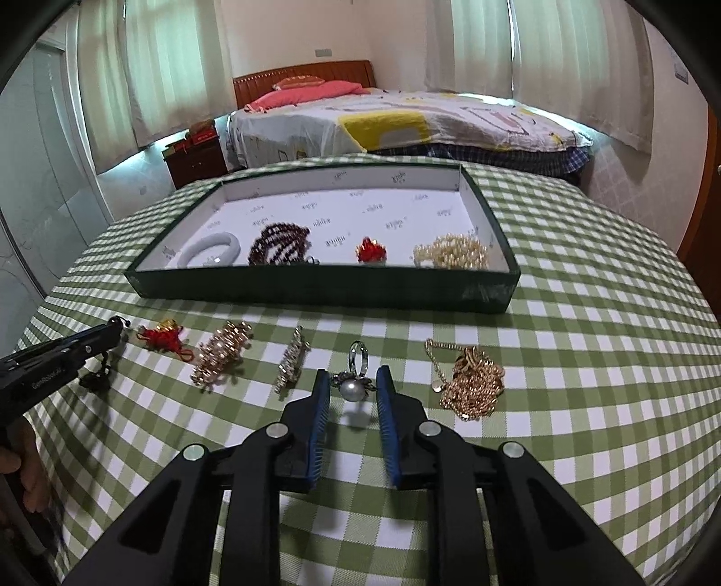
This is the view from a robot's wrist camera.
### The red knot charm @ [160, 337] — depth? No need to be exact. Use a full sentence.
From the viewpoint of this photo, the red knot charm @ [160, 337] is 7 in away.

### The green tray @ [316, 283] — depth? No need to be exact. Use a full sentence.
From the viewpoint of this photo, the green tray @ [316, 283] is 7 in away.

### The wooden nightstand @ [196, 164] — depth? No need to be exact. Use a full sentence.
From the viewpoint of this photo, the wooden nightstand @ [196, 164] is 65 in away.

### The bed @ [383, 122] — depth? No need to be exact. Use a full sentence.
From the viewpoint of this photo, the bed @ [383, 122] is 19 in away.

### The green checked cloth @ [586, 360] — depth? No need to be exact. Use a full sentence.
From the viewpoint of this photo, the green checked cloth @ [586, 360] is 5 in away.

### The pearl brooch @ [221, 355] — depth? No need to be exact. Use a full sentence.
From the viewpoint of this photo, the pearl brooch @ [221, 355] is 6 in away.

